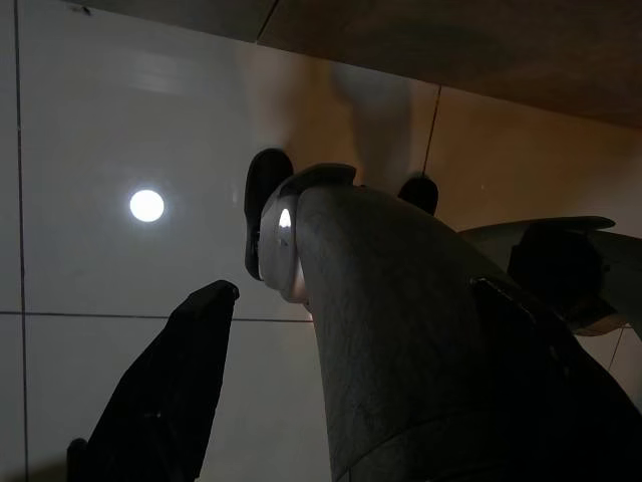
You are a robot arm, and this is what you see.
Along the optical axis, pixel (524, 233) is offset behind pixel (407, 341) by 27 centimetres.
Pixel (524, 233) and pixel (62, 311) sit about 59 centimetres from each other.
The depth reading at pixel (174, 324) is 8 centimetres.
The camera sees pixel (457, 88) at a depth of 61 centimetres.
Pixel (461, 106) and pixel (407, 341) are 60 centimetres apart.
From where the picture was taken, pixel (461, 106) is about 64 centimetres away.
